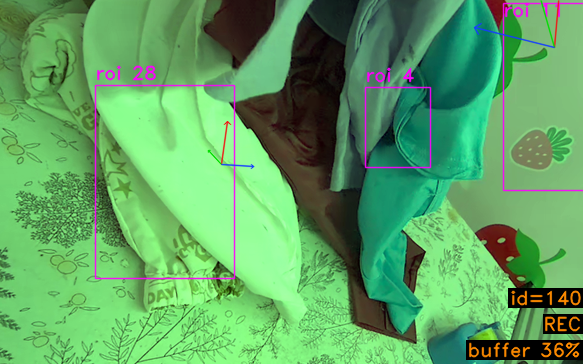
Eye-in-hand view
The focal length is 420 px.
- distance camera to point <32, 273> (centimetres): 32
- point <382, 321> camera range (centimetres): 44
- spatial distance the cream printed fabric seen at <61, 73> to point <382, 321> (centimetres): 35
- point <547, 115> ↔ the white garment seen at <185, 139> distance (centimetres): 55
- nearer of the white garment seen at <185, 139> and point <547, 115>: white garment seen at <185, 139>
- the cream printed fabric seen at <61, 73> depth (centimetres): 39
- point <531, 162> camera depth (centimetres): 64
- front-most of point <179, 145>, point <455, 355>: point <179, 145>
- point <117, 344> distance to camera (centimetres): 32
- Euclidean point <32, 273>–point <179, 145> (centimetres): 12
